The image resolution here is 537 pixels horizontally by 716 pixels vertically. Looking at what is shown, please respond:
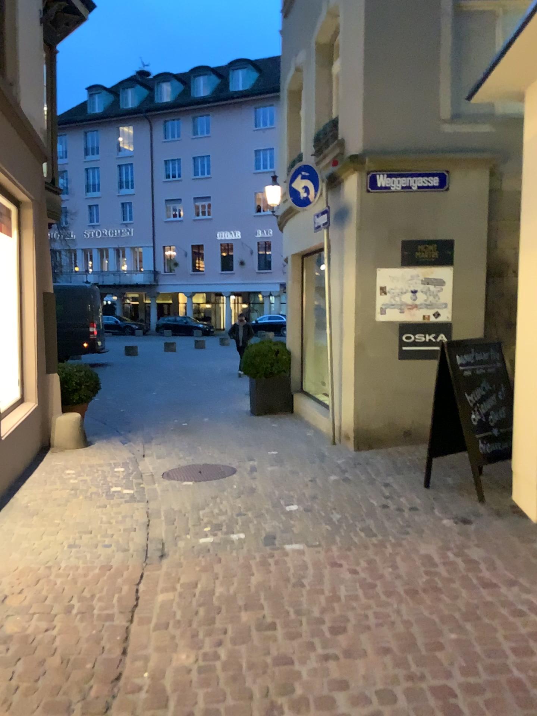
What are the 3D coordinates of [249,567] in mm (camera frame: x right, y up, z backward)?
(-107, -1263, -3424)

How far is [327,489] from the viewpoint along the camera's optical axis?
15.8ft

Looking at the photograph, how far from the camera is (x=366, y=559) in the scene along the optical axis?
3.47 metres

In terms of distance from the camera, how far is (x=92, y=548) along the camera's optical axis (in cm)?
377

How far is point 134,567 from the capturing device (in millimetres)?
3469

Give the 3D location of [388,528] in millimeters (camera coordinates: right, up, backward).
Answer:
(817, -1200, -3969)

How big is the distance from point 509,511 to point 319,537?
1.45 meters

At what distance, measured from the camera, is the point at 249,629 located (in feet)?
8.84

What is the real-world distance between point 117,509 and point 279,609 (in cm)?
206

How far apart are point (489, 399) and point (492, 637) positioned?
256 centimetres

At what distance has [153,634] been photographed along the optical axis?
269 centimetres

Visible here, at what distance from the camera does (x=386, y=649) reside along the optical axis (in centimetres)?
248

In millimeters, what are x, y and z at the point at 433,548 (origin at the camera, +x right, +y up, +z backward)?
(1016, -1211, -3609)

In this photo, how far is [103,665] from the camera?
244 centimetres

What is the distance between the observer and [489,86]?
414 centimetres
